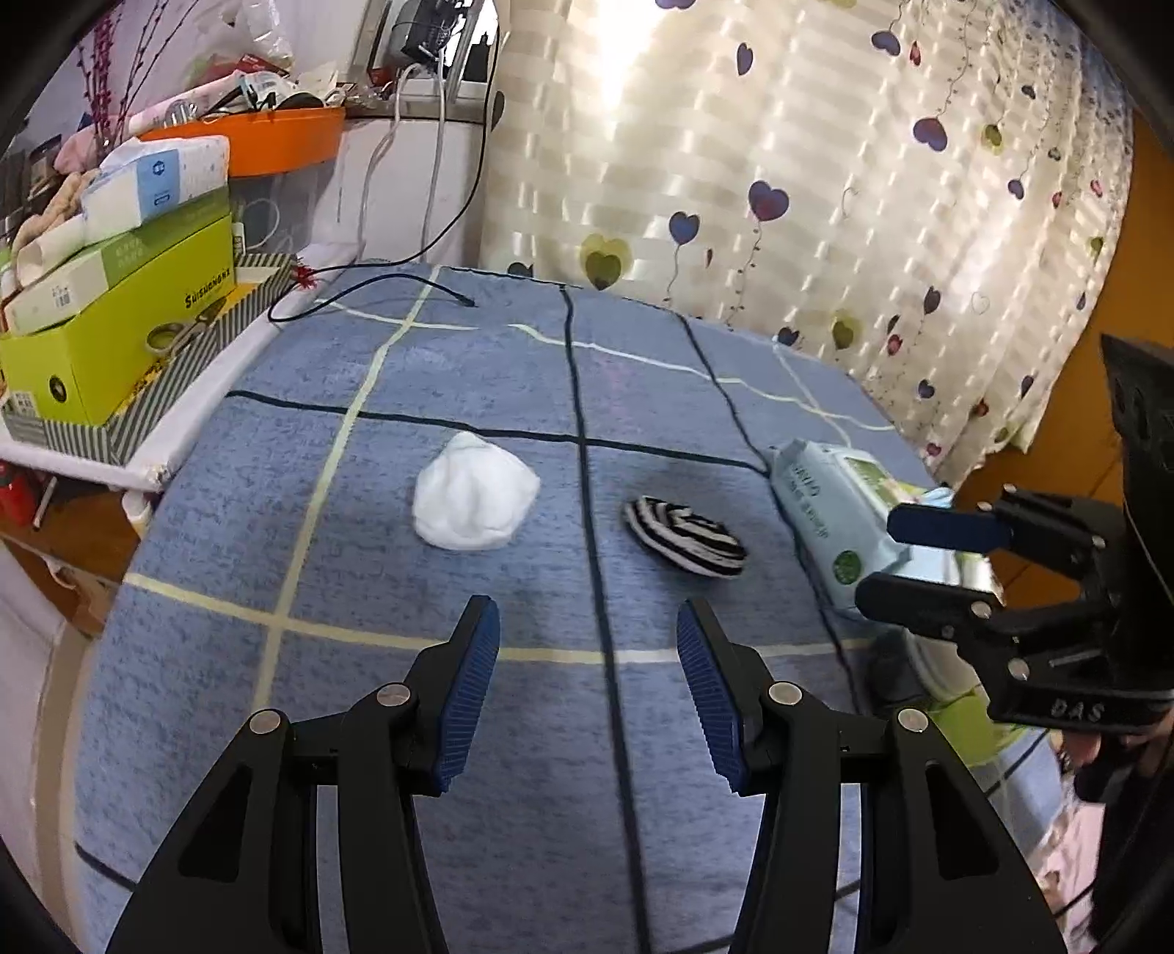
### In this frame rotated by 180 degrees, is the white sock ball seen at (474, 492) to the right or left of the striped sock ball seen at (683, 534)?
right

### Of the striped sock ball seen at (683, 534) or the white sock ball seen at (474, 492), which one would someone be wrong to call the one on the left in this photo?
the striped sock ball

